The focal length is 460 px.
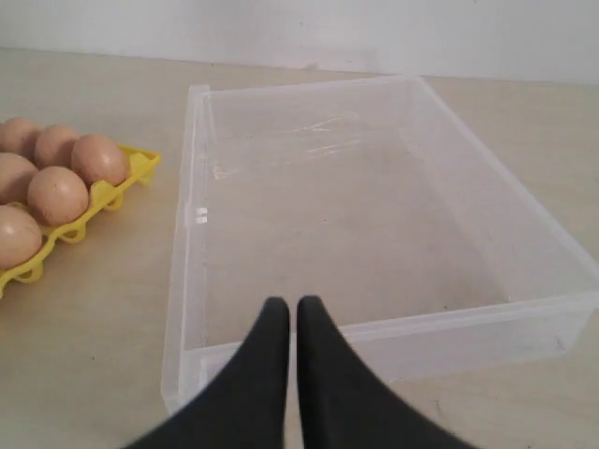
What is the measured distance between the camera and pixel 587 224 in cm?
39.1

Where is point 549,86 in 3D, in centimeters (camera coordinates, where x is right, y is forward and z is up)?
(32.7, 60.5, 15.5)

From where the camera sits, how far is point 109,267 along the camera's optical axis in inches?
14.70

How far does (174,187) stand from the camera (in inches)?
18.16

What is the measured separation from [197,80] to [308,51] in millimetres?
167

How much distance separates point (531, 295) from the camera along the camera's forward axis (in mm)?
324

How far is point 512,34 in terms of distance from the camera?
1.906 feet

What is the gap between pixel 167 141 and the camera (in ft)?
1.752

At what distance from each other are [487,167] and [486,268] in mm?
80

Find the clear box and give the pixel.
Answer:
(192, 169)

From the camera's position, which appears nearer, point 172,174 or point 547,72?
point 172,174

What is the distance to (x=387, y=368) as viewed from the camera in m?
0.282

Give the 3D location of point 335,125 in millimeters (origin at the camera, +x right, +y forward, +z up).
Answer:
(44, 537, 93)

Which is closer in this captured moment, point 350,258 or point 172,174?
point 350,258

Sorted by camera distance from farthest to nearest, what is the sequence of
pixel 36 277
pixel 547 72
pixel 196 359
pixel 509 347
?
1. pixel 547 72
2. pixel 36 277
3. pixel 509 347
4. pixel 196 359

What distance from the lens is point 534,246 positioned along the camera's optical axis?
0.319 meters

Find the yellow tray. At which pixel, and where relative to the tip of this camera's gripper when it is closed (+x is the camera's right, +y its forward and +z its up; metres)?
(142,166), offset (-0.146, 0.316, 0.069)

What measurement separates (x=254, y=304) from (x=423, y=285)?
127mm
